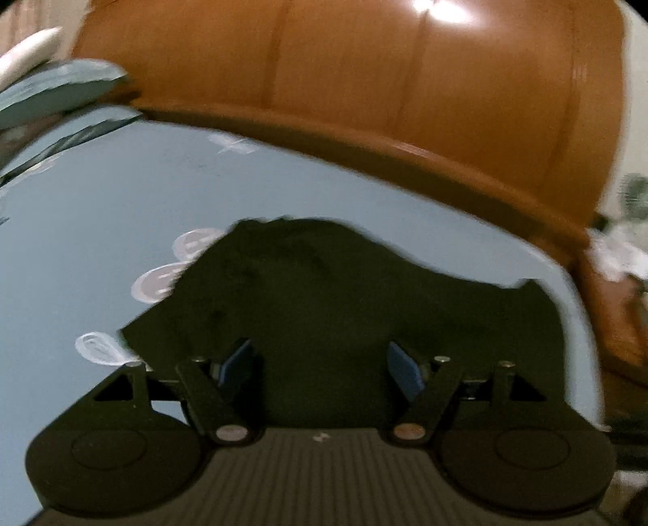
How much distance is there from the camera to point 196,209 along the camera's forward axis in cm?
34.9

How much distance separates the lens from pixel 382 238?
358 mm

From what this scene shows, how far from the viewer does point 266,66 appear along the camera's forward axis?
47.8cm

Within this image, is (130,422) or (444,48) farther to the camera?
(444,48)

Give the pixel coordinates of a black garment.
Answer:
(344, 291)

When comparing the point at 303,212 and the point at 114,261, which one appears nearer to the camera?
the point at 114,261

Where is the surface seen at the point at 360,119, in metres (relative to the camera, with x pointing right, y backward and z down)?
(0.067, -0.464, -0.261)

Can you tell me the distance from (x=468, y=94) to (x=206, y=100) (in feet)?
1.756

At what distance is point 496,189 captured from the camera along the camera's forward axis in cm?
39.2

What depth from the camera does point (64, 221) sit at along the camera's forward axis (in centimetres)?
29.0

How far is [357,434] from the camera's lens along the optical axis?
0.061 metres

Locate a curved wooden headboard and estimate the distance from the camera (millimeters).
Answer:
(405, 81), 402 millimeters

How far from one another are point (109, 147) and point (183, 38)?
320 mm

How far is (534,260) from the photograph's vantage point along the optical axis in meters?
0.377

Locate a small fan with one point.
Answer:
(631, 190)

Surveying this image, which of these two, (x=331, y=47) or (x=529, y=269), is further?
(x=331, y=47)

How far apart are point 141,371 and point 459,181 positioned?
0.471 m

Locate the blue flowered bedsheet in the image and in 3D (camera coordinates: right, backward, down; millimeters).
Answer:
[100,242], at (-250, -276, -35)

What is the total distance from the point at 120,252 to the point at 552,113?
0.609m

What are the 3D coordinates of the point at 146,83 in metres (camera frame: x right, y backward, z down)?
(-0.477, -0.602, -0.519)

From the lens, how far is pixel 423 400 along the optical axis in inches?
2.93
